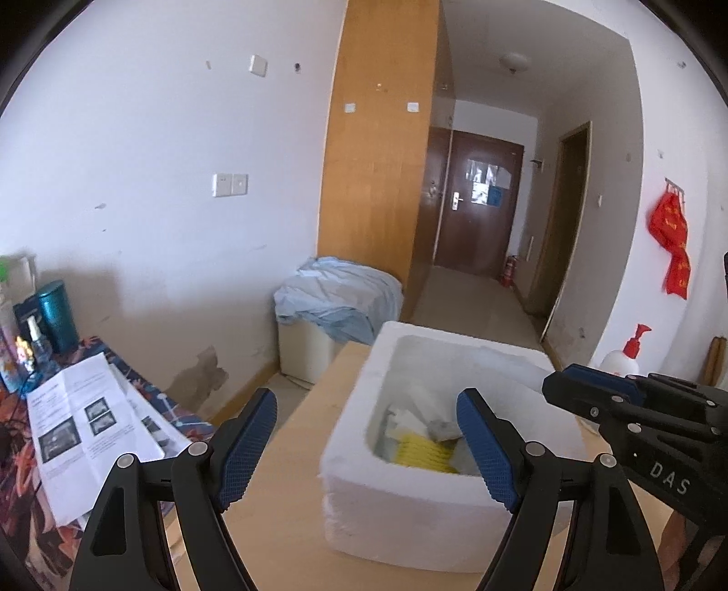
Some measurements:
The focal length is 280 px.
The pale blue cloth at pixel column 341, row 298 to the spot at column 465, row 168, how far, in millimeters? 3136 mm
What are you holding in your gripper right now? Nothing, it looks empty.
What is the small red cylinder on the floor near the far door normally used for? It looks like a fire extinguisher, which is used for putting out small fires.
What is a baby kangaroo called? A joey.
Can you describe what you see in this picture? A white foam box with some yellow and pale items inside sits on a pale wooden table in a room with scuffed white walls, a tall wooden cabinet and a hallway leading to a dark door.
